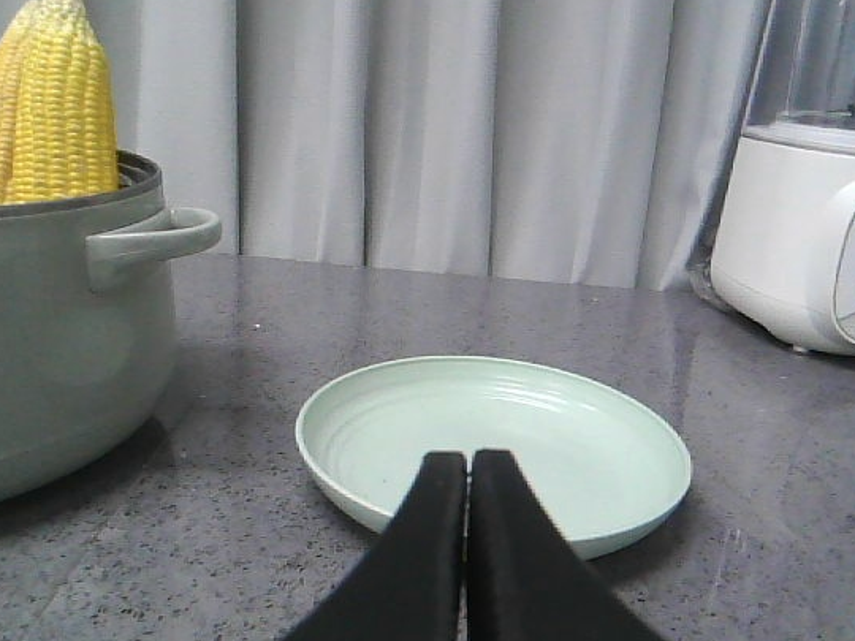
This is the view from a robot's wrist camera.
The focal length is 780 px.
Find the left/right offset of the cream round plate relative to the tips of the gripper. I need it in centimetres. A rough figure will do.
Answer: right: 7
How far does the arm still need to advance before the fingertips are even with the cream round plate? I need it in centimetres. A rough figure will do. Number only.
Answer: 26
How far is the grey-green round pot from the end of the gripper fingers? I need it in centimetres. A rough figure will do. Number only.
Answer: 26
